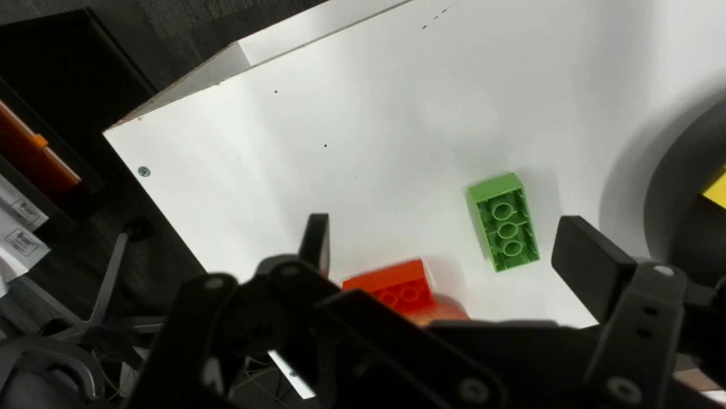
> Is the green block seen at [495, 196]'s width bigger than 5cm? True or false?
false
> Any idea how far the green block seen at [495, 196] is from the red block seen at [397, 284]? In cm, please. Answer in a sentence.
The actual distance between the green block seen at [495, 196] and the red block seen at [397, 284] is close to 9.5cm.
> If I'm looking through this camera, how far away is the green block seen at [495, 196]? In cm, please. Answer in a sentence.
Along the camera's viewing axis, the green block seen at [495, 196] is 26.5cm out.
